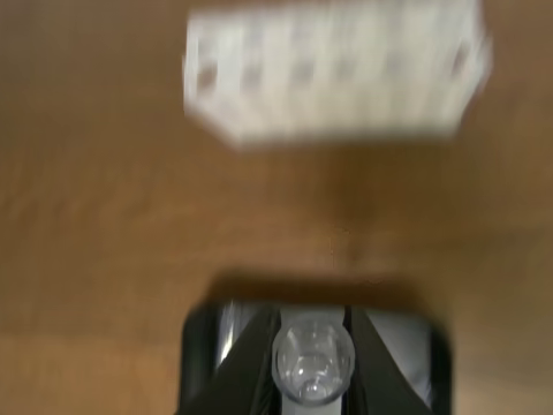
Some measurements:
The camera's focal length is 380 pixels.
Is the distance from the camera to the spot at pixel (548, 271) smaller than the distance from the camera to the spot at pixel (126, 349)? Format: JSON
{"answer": true}
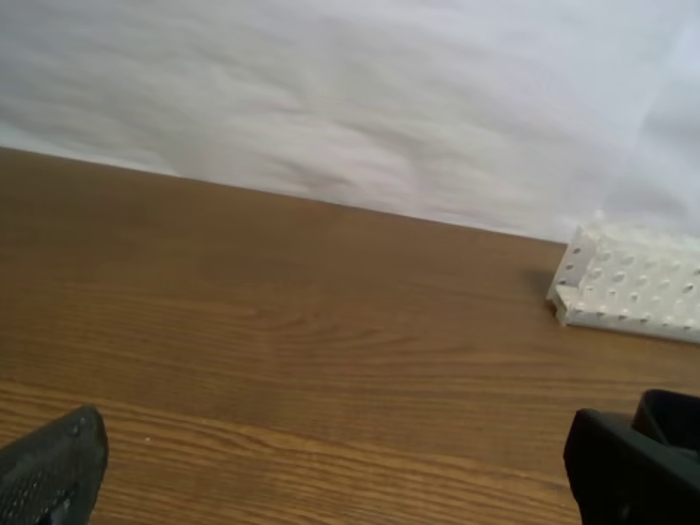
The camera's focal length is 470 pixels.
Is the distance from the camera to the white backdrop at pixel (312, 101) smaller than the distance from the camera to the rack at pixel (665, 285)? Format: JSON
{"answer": false}
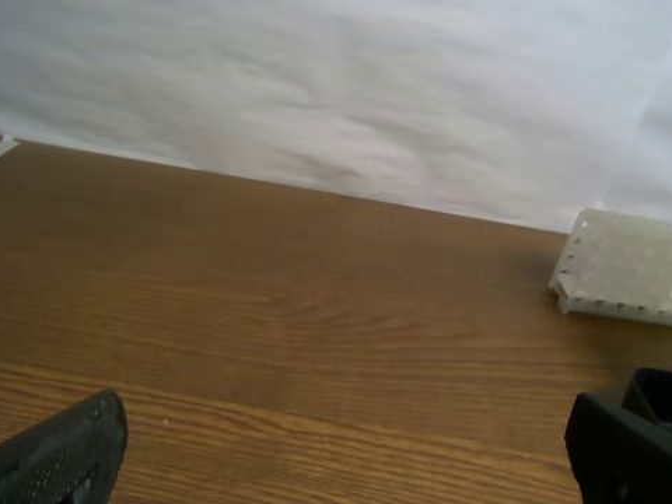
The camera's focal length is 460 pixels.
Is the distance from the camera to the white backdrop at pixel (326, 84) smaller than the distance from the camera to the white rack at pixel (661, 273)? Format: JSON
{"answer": false}
